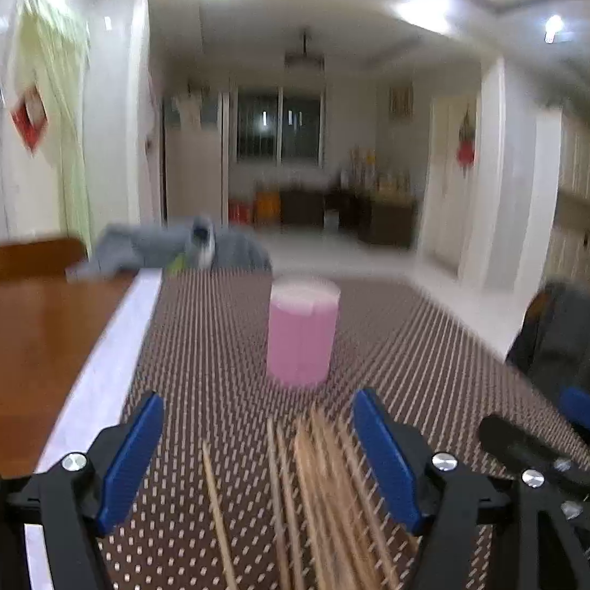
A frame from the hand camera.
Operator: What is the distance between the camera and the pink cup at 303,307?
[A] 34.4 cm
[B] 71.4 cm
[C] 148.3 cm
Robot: A
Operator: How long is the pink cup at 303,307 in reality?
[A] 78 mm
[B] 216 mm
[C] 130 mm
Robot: C
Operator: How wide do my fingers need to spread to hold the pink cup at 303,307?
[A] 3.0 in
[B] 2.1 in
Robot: A
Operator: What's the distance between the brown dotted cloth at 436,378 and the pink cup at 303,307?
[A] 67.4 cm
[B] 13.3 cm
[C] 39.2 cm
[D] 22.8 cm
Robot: D
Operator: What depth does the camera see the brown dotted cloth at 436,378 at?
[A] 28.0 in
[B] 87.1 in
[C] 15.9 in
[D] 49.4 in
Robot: C
